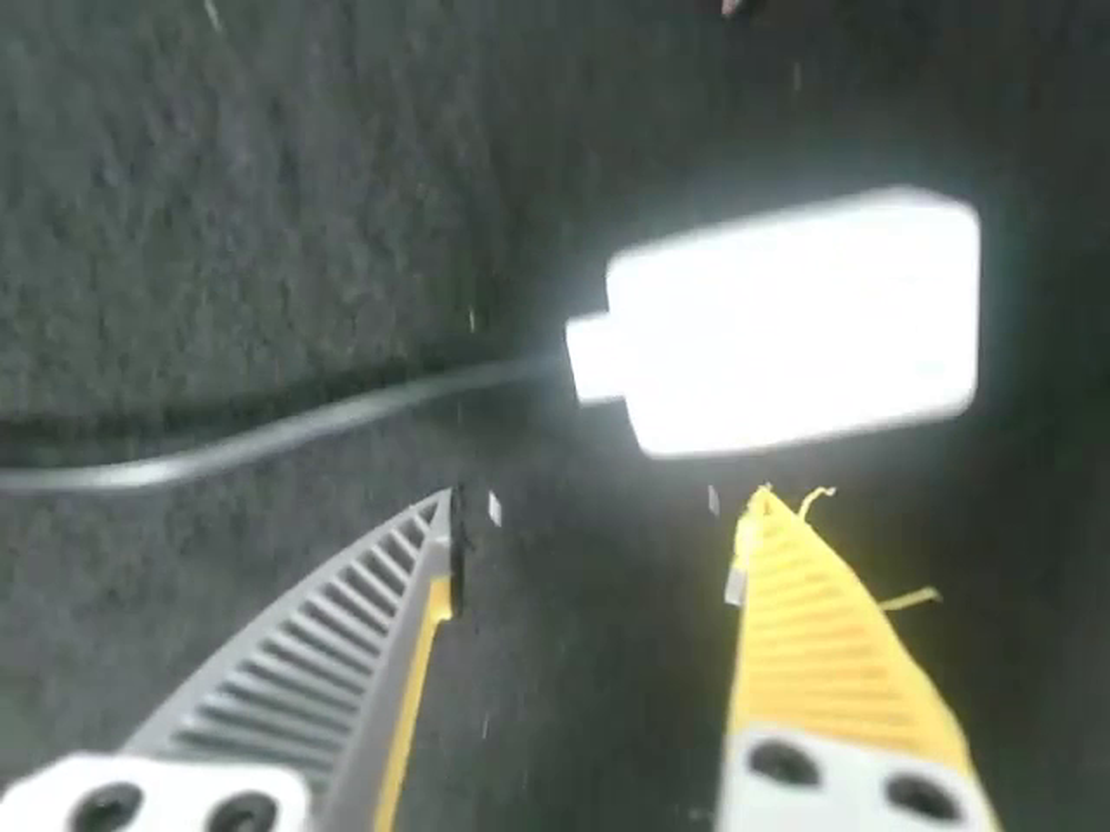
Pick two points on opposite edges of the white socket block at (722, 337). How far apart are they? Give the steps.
True size ≈ 6.2 cm
Opposite edges: (571, 365), (979, 292)
Apparent size = sqrt((979 - 571)^2 + (365 - 292)^2) = 414 px
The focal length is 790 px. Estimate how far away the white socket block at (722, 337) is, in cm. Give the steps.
Depth = focal length * true size / apparent size = 790 * 6.2 / 414 = 11.8 cm
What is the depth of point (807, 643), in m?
0.09
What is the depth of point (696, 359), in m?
0.12
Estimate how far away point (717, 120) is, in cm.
12.6
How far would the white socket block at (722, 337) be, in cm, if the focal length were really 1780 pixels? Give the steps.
Depth = focal length * true size / apparent size = 1780 * 6.2 / 414 = 26.7 cm
